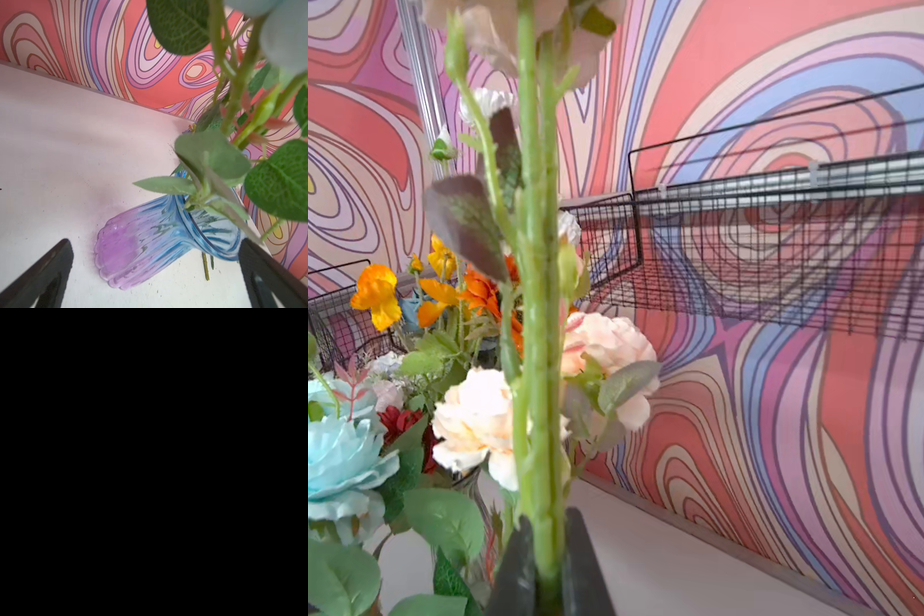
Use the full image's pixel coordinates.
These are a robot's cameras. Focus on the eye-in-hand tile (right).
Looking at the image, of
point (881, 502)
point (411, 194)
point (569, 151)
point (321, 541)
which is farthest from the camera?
point (411, 194)

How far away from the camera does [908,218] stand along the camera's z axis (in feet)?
1.320

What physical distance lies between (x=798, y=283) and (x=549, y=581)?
45.2 cm

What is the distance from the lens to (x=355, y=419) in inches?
7.91

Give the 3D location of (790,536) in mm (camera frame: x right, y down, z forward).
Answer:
(221, 280, 545)

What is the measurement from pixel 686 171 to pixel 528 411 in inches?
18.32

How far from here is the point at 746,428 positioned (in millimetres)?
546

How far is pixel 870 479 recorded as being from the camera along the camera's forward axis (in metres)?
0.478

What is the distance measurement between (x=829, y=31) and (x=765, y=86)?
0.062 metres

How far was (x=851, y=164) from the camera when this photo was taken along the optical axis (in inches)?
14.57

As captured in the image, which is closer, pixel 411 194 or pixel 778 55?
pixel 778 55

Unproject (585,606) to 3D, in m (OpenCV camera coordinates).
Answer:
(-0.005, 0.046, 0.063)

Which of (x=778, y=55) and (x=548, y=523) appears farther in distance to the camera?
(x=778, y=55)

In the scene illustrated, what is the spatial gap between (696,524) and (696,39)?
62.0 cm

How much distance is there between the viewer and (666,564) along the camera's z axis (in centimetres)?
54.4

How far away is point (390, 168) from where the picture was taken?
647 millimetres

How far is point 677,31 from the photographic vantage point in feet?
1.527
